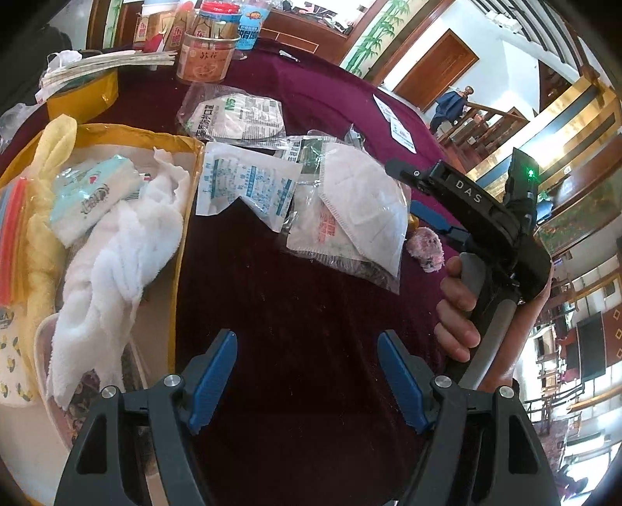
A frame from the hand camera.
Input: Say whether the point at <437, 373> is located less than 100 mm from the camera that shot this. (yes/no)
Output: no
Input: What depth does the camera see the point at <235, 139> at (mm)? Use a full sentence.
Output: Looking through the camera, the point at <235, 139> is about 222 mm away.
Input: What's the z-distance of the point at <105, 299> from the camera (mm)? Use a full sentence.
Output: From the viewpoint of this photo, the point at <105, 299> is 72 mm away.
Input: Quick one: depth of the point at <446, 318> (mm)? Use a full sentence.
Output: The distance between the lens and the point at <446, 318> is 170 mm.
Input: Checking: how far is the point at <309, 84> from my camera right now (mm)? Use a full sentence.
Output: Relative to the camera, the point at <309, 84> sits at a depth of 383 mm.
